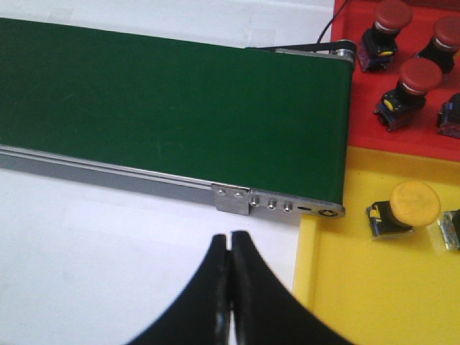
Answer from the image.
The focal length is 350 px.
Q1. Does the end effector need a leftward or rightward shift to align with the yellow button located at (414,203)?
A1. In the photo, the yellow button located at (414,203) is found to the right of the gripper.

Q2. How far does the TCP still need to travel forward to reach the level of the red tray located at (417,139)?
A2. Measured along the approach axis, the fingertips are short of the red tray located at (417,139) by 273 mm.

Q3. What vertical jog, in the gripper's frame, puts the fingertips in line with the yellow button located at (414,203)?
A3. The TCP, moving up or down in the gripper frame to center on the yellow button located at (414,203), needs to go 56 mm down.

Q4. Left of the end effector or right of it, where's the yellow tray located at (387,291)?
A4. To center on the yellow tray located at (387,291), the arm must translate right.

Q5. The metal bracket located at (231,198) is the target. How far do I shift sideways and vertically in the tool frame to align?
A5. To line the gripper up with the metal bracket located at (231,198) in its own frame, it should move 1 mm left and 70 mm down.

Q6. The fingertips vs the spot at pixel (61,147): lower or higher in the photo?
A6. The fingertips are lower in the photo.

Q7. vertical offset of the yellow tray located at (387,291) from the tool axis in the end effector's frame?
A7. Seen from the wrist camera, the yellow tray located at (387,291) sits off the gripper axis vertically, at 152 mm down.

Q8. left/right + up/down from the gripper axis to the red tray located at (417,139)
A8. The in-plane displacement from the gripper axis to the red tray located at (417,139) amounts to 200 mm right and 39 mm down.

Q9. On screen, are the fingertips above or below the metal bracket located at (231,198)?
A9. In the photo, the fingertips are below the metal bracket located at (231,198).

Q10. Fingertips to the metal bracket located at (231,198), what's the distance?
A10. From the fingertips, the distance to the metal bracket located at (231,198) comes to 204 mm.

